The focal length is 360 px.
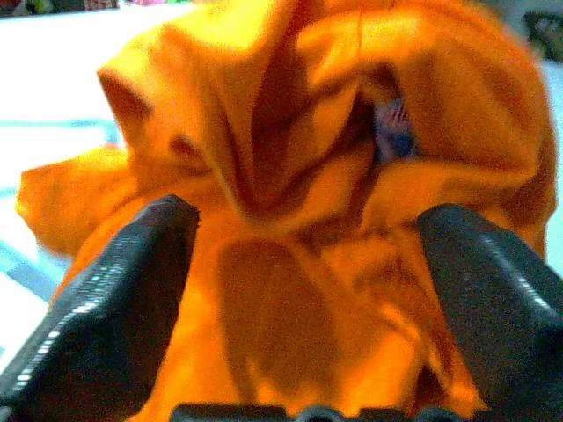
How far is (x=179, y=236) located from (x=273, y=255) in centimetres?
3.8

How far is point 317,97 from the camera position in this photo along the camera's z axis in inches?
4.04

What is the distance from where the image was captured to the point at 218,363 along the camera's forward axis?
0.103m

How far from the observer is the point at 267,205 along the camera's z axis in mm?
105

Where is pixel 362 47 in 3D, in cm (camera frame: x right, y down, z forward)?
(2.2, -4.3, 9.5)

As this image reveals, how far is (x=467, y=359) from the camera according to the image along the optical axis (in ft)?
0.255

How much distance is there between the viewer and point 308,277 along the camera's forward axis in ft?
0.372

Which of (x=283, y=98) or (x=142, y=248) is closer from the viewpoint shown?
(x=142, y=248)

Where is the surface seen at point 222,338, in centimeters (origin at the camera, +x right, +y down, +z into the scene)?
(-1.7, 3.9, 10.6)

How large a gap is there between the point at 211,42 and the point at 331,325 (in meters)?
0.086

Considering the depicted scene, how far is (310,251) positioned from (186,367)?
1.96 inches

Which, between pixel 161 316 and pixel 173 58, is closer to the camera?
pixel 161 316

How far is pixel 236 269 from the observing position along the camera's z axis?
114mm

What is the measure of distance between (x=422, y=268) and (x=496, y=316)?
3.7 cm

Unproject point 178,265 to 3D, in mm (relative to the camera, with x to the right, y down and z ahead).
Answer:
(-24, 14, 85)

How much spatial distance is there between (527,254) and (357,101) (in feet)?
0.196

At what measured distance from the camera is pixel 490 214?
10.2 cm

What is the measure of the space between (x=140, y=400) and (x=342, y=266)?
0.065 meters

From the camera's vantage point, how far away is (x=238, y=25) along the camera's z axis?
0.307 ft

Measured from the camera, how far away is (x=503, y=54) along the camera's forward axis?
95mm

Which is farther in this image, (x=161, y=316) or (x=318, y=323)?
(x=318, y=323)
